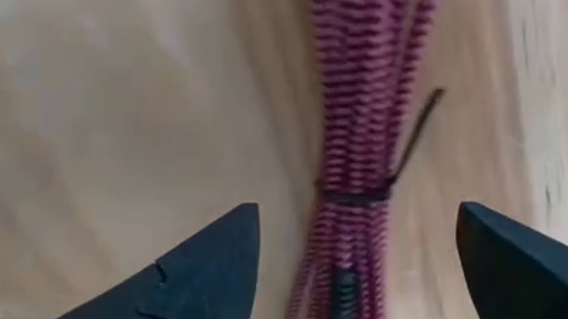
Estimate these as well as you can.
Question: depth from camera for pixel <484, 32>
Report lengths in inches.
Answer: 4.2

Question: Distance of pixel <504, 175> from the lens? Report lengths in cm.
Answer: 12.8

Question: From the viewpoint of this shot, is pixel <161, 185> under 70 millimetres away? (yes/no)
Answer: No

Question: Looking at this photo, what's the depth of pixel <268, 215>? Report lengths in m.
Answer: 0.127

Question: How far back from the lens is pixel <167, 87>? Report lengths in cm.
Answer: 10.7

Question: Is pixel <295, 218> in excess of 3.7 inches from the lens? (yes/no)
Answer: Yes

